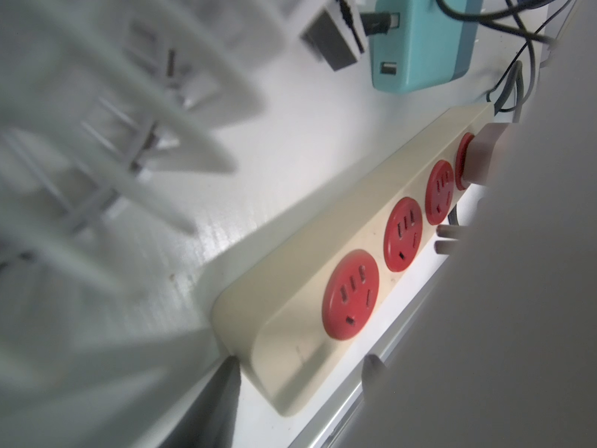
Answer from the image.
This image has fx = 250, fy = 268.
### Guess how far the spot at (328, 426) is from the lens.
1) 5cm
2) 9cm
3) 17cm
3)

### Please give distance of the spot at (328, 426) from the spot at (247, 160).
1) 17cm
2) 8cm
1)

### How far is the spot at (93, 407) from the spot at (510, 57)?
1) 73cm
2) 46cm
2)

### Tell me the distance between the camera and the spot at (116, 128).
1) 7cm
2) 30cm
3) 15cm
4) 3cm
1)

